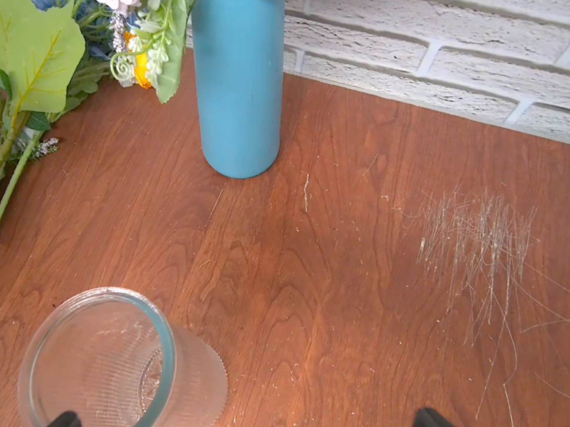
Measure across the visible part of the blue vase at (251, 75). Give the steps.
Real size ~ 8.1 cm
Edges: (195, 74), (282, 76)
Apparent size = sqrt((282 - 195)**2 + (76 - 74)**2) = 87 px
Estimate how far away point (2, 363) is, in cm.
33.8
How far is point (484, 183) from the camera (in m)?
0.413
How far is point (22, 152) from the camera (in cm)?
43.0
